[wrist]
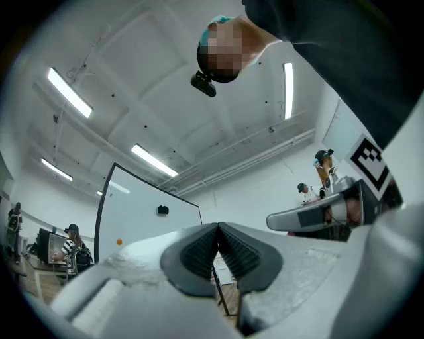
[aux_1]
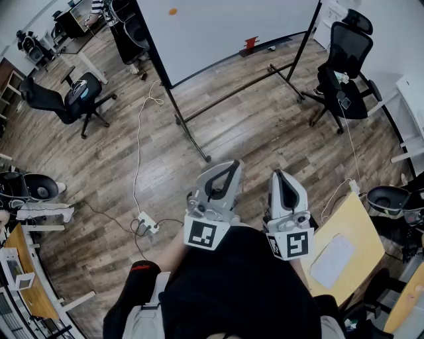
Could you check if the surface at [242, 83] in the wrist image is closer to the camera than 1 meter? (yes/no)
No
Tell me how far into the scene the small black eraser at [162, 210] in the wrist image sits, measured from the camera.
0.74 meters
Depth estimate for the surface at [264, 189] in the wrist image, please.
2.60 meters
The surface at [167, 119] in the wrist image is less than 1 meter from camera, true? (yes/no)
No
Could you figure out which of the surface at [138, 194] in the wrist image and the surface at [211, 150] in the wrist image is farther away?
The surface at [211, 150] in the wrist image
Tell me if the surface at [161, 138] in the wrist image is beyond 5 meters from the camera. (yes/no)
No
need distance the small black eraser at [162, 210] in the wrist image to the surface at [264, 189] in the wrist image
2.62 meters
